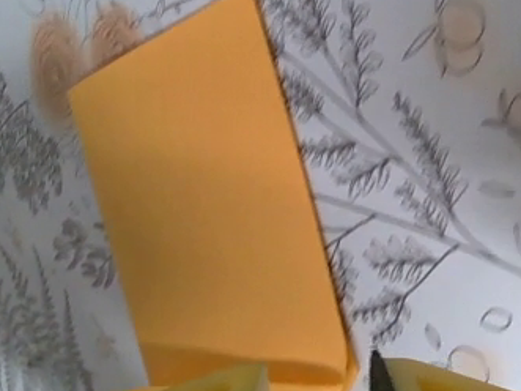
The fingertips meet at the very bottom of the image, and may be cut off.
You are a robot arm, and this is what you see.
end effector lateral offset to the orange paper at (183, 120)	left 39 millimeters
